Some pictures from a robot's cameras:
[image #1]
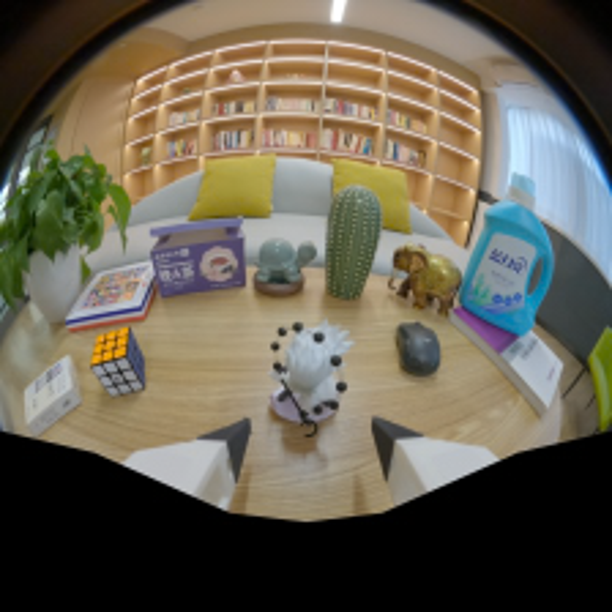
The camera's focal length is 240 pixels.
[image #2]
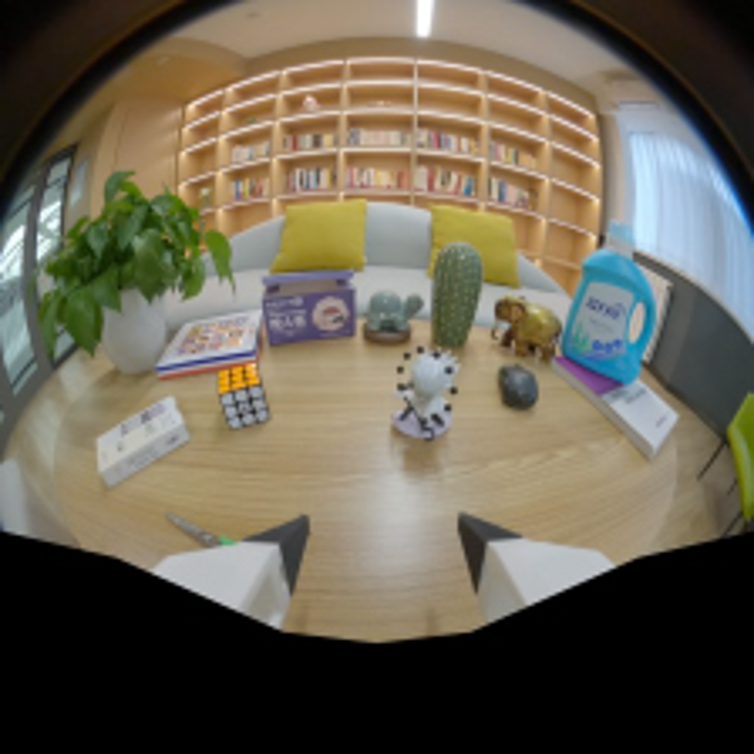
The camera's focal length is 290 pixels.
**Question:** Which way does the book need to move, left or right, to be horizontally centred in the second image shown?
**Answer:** Right

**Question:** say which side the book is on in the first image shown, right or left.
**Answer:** Right

